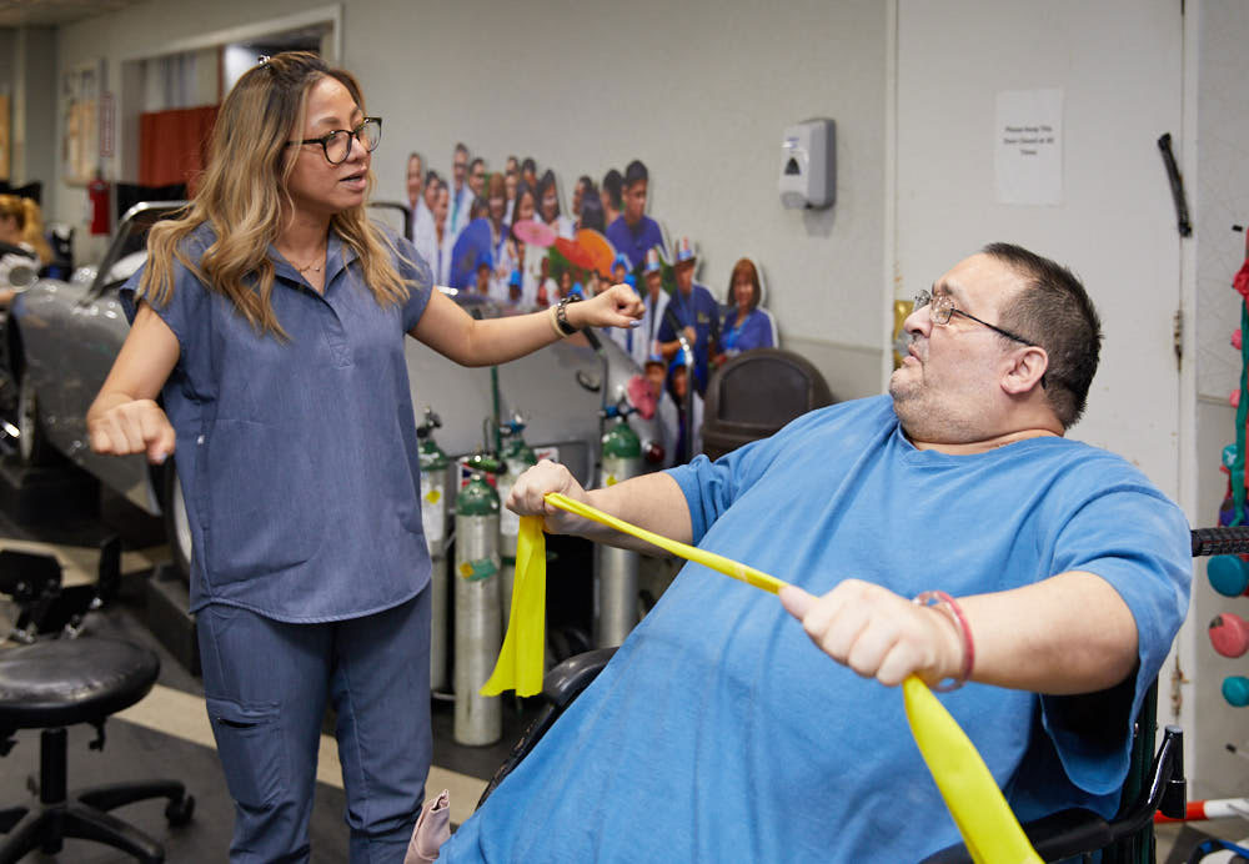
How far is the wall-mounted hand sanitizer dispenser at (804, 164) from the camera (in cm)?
392.4
